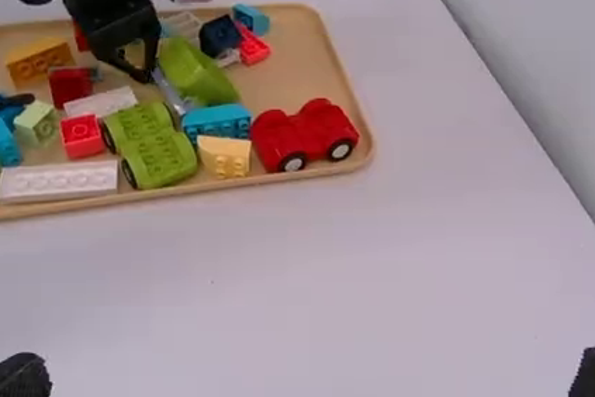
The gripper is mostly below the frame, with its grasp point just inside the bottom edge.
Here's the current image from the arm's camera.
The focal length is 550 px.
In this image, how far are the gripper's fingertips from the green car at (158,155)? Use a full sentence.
Measured from the fingertips, the green car at (158,155) is 0.412 m away.
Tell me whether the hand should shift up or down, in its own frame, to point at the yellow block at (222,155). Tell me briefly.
It's down in the gripper's frame.
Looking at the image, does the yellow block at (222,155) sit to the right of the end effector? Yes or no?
No.
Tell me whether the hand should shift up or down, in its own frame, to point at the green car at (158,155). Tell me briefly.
It's down.
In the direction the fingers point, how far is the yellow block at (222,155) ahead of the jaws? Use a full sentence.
Measured along the approach axis, the fingertips are short of the yellow block at (222,155) by 0.368 m.
